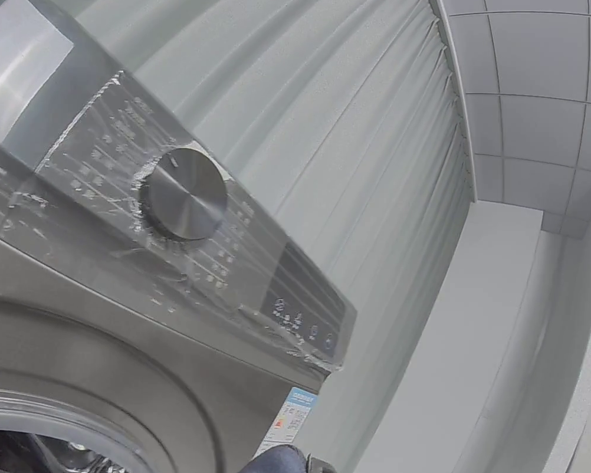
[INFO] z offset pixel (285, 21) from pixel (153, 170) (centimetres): 74.2
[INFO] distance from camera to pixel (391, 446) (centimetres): 203.1
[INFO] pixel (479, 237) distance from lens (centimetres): 278.0
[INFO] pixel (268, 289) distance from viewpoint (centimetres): 26.6
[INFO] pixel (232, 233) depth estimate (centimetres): 23.5
